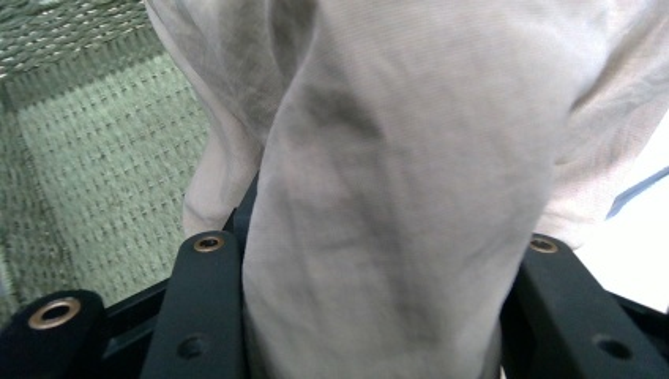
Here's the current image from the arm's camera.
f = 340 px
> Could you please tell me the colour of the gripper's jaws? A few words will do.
Black
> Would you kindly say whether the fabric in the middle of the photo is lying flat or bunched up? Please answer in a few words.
Bunched up
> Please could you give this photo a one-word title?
Fabric
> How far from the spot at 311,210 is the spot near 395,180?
roughly 0.6 inches
